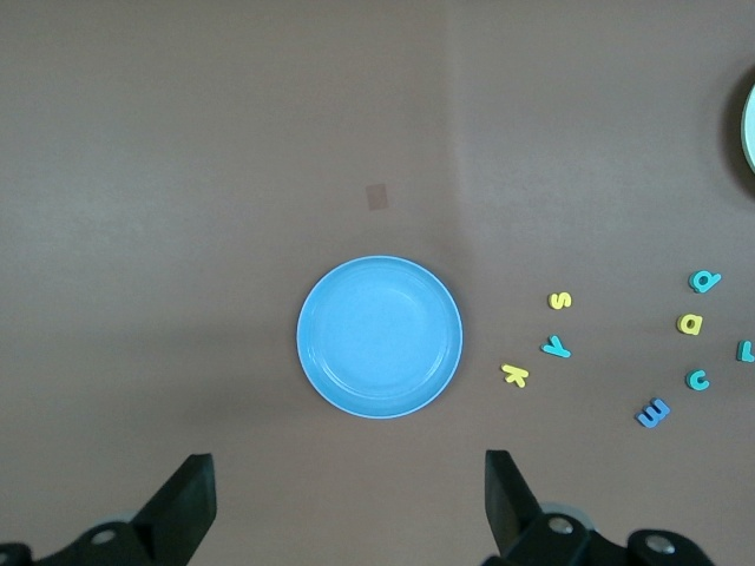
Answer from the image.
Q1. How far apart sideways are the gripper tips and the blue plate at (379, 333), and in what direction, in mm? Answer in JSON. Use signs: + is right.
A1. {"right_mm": 7}

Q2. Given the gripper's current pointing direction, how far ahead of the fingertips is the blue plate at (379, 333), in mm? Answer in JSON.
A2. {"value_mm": 397}

